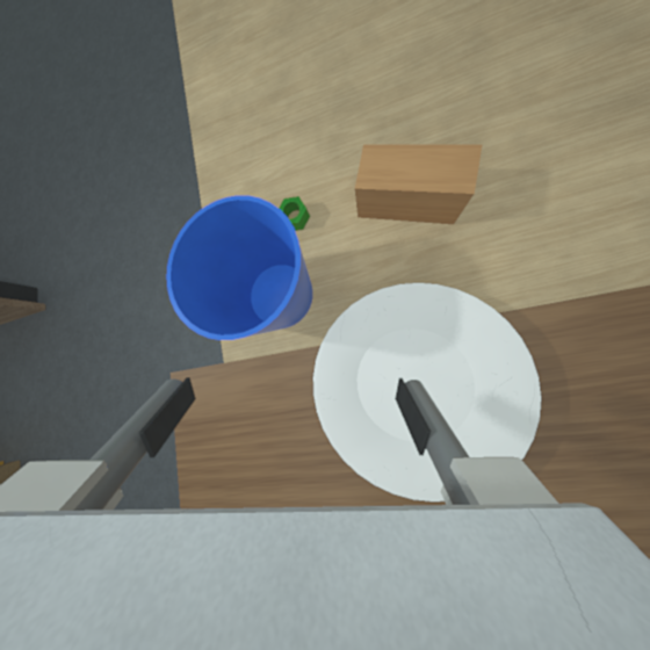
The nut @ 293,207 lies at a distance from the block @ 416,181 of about 110 mm.
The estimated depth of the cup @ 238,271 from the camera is 194 mm.
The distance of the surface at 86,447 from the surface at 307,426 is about 1922 mm.
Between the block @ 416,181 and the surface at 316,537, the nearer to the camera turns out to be the surface at 316,537.
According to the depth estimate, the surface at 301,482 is 191 mm from the camera.
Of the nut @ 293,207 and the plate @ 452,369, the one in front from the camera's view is the plate.
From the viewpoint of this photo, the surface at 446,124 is 198 mm away.
